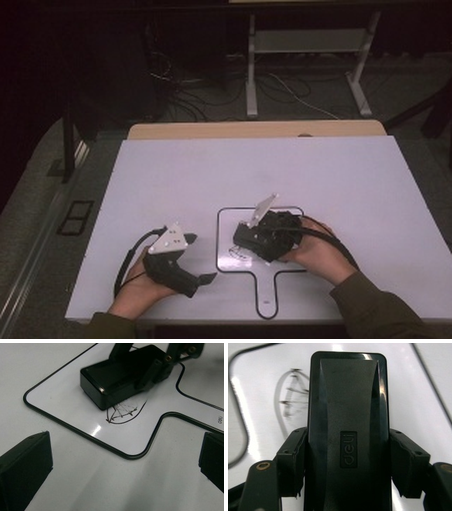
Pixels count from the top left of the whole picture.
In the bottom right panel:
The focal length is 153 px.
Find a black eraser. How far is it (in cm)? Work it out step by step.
Location: (348, 430)
Edge pixels: (308, 431), (387, 431)
Span in pixels = 387 - 308 = 79 px
Actual span: about 4.1 cm
Depth = focal length * actual span / span in pixels = 153 * 4.1 / 79 = 7.9 cm
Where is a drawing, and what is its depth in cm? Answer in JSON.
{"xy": [291, 395], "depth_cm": 12.0}
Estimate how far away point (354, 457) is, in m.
0.07
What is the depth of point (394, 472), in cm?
7.4
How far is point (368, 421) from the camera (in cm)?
7.9
